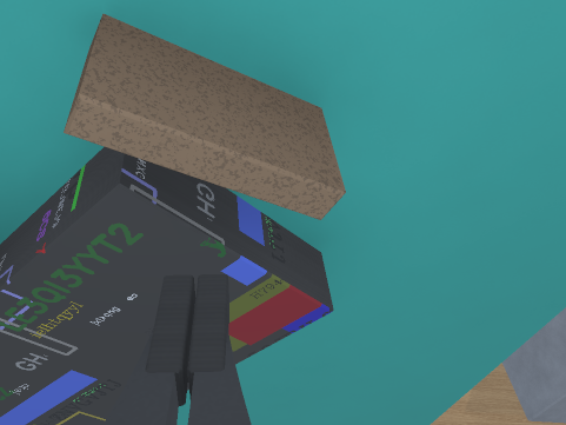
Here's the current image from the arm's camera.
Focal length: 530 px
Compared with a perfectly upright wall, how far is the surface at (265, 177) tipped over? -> 90°
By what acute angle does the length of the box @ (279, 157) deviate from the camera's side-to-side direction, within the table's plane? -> 31°
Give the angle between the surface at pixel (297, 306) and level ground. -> 0°
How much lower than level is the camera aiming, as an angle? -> 42°
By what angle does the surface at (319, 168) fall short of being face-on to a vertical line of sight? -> 90°
